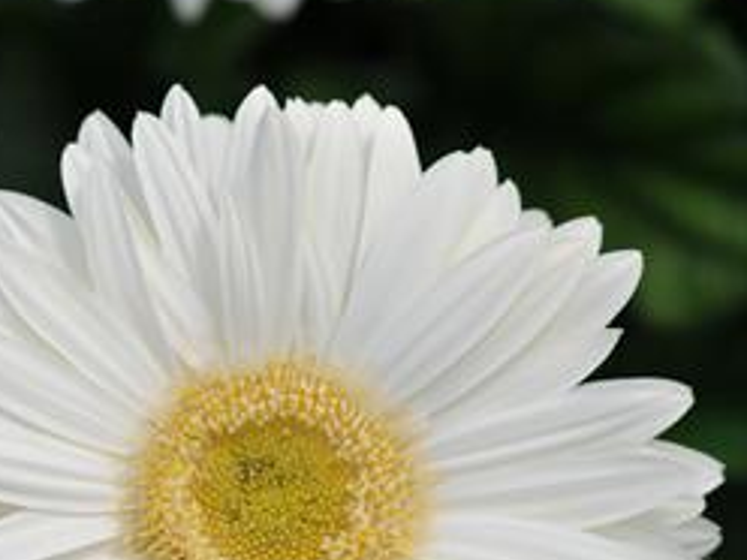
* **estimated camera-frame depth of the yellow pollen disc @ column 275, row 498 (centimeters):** 39.3
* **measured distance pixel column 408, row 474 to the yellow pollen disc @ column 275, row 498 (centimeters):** 2.4
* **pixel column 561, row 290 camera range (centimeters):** 35.2
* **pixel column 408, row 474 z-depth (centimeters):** 37.5
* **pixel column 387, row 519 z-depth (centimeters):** 37.6
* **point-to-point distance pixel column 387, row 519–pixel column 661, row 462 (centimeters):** 4.0
